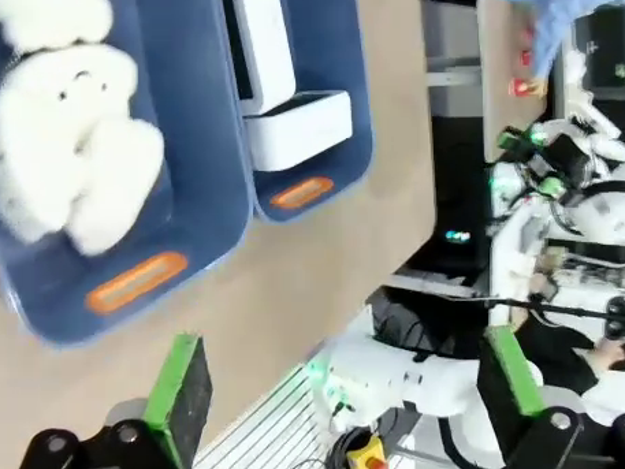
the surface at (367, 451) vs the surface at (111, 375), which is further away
surface at (367, 451)
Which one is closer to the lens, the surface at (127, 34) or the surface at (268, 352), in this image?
surface at (127, 34)
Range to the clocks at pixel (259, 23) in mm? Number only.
372
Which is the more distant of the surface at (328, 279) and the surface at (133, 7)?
surface at (328, 279)
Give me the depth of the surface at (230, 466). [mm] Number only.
742
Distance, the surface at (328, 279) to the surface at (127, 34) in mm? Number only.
408
